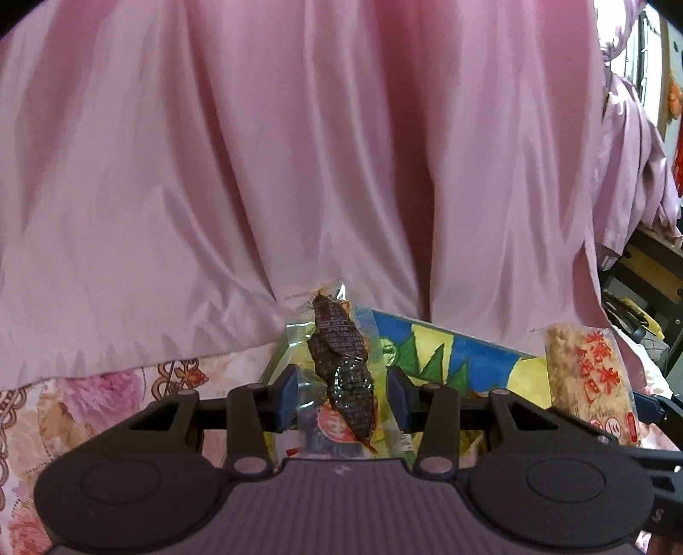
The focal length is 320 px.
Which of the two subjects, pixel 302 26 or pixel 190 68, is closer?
pixel 190 68

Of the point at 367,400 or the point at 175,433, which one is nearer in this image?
the point at 175,433

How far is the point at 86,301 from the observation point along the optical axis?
264 millimetres

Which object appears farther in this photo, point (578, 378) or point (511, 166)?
point (511, 166)

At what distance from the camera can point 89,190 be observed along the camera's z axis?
0.263 metres

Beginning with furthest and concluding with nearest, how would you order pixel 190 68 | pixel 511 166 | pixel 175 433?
1. pixel 511 166
2. pixel 190 68
3. pixel 175 433

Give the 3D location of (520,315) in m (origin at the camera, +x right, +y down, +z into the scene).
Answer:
(0.272, 0.029, 0.433)

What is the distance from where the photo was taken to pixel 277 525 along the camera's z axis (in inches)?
1.69

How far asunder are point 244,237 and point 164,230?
0.103 meters

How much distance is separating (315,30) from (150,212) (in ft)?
0.939

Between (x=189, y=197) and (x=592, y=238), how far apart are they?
0.632m

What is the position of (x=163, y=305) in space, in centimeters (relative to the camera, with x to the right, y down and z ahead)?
(-20.1, 0.9, 31.3)

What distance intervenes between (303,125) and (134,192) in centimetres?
21.6

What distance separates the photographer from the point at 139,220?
314 mm

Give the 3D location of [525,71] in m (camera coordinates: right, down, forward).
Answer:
(0.260, -0.322, 0.309)

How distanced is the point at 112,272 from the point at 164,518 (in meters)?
0.352

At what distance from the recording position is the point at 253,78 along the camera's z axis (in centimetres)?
24.6

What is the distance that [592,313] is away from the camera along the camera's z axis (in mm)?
408

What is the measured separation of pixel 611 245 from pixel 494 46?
573mm

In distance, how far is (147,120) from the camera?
10.92 inches

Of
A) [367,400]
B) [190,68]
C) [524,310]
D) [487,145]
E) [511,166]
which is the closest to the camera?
[367,400]

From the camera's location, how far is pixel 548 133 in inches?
14.09

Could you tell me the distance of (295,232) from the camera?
14.40 inches
